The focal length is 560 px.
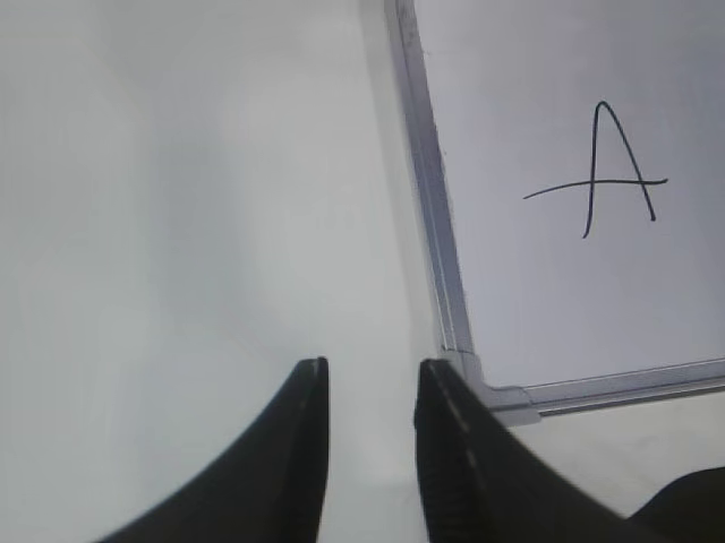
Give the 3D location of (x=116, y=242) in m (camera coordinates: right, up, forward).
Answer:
(-0.152, 0.006, 0.347)

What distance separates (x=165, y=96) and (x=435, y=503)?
0.317 m

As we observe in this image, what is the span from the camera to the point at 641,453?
0.326m

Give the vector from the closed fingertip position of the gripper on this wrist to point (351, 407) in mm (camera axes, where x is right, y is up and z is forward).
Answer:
(-9, -58, 216)

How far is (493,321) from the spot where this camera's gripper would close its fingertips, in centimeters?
22.2

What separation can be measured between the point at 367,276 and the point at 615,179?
15.6cm

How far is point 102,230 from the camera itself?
0.348 m

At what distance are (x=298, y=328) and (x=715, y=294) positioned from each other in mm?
242

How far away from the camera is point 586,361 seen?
325mm

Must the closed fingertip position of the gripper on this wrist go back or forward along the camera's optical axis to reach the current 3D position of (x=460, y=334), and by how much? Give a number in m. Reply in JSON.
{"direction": "forward", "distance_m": 0.211}

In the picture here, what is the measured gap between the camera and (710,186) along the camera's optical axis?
12.73 inches

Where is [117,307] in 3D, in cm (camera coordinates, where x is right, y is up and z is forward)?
(-15.1, -3.3, 34.6)

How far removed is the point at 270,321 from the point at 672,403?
0.789 ft

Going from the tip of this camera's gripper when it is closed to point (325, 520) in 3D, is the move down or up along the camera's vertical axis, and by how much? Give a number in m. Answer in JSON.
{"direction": "down", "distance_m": 0.124}

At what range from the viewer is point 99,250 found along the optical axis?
347 millimetres

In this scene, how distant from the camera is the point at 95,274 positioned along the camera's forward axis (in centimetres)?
34.7

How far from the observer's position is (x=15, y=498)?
34.4cm

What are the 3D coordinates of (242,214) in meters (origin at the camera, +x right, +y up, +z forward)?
(-0.074, 0.024, 0.343)

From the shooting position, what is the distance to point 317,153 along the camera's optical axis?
0.342 meters

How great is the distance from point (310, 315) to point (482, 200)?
0.124m

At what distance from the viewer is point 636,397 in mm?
321

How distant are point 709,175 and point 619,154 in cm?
5.2
